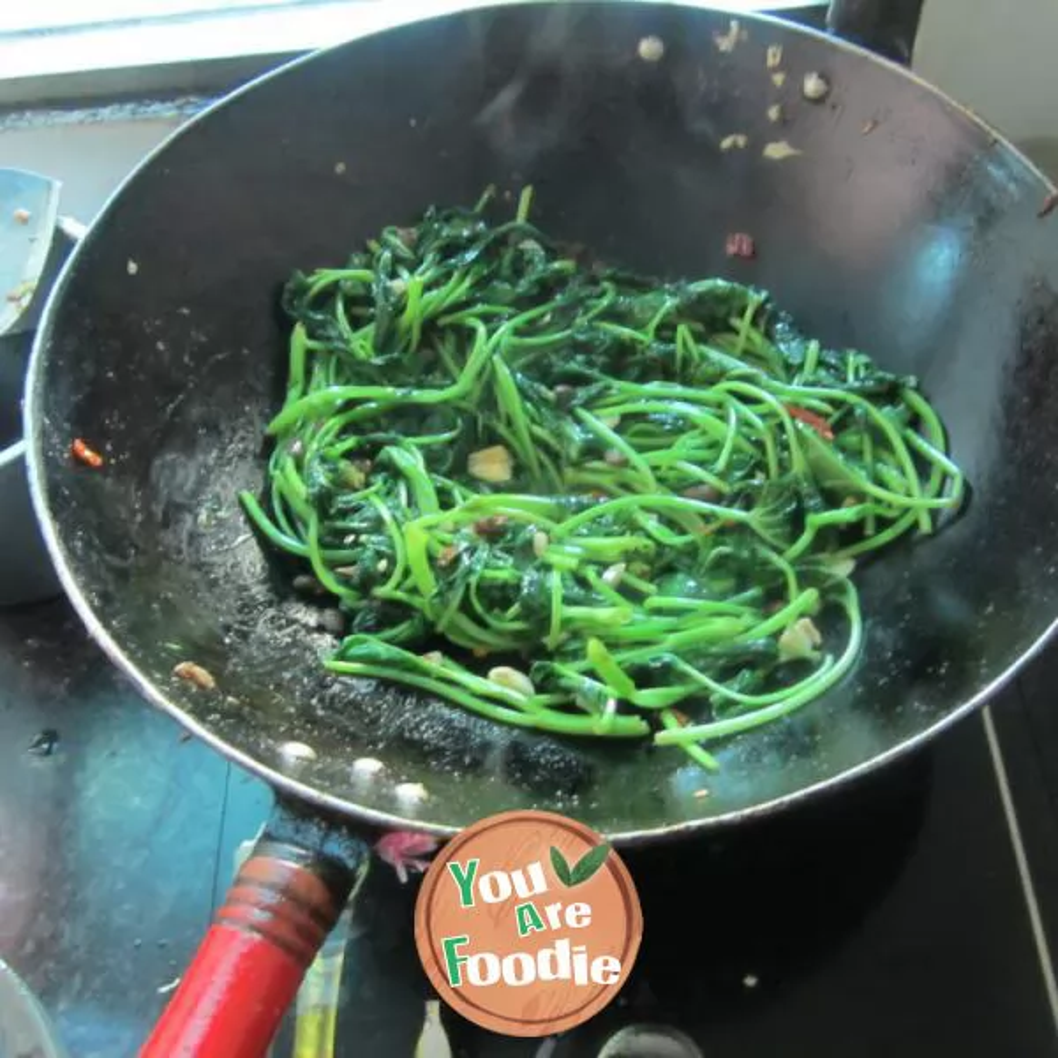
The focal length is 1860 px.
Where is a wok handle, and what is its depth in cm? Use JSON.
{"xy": [258, 949], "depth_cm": 46.5}
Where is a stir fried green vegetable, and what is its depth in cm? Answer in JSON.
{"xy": [586, 485], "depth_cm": 63.3}
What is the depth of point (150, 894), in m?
0.60
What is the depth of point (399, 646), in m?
0.59
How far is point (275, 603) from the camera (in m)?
0.60
